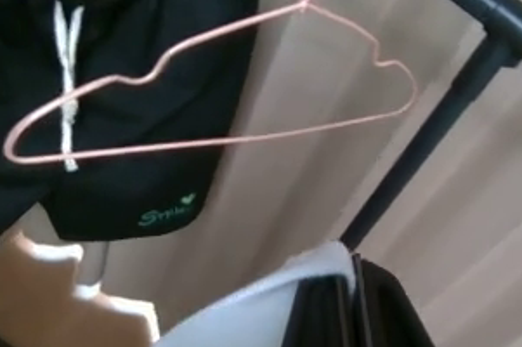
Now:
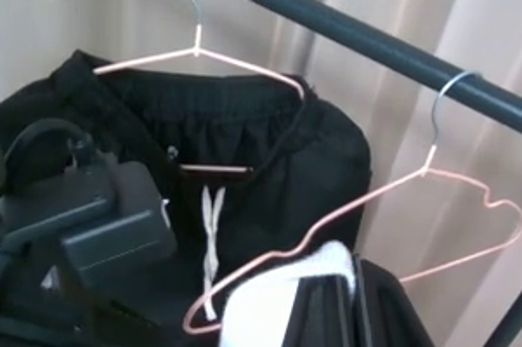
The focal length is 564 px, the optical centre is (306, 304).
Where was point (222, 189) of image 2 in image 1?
[80, 9]
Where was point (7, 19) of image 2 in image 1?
out of view
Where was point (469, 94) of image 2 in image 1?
out of view
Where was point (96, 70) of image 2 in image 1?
out of view
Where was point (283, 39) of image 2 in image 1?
out of view
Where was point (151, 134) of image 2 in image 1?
out of view
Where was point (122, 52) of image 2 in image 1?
out of view
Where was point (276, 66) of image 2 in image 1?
out of view
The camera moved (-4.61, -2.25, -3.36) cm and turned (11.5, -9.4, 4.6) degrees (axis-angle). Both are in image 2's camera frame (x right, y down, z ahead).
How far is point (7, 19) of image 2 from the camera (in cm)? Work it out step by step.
Same point in image 1: out of view, so can't triangulate
Estimated depth ~ 122.6 cm
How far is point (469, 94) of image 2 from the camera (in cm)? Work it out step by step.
Same point in image 1: out of view, so can't triangulate
Estimated depth ~ 42.7 cm
